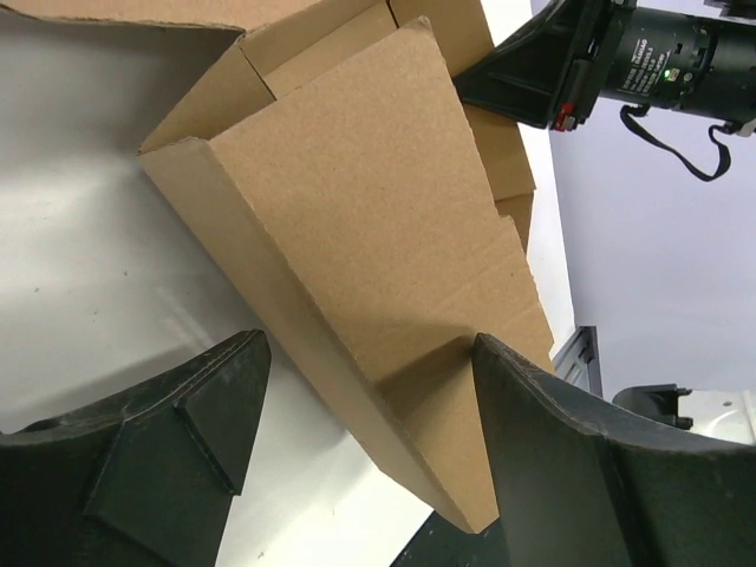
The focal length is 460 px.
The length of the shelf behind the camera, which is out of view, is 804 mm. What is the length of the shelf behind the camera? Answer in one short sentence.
The shelf behind the camera is 804 mm long.
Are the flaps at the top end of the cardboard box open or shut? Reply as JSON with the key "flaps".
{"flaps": "open"}
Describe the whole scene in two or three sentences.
A brown cardboard box lies at an angle across the middle of the view, with two dark gripper fingers reaching in from the bottom. Another black gripper or arm with a hanging strap comes in from the upper right. The surface underneath is pale, and there is a plain light area on the right.
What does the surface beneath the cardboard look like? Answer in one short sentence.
It is a smooth, pale white or grey surface with a few small specks.
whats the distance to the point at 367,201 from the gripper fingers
46 millimetres
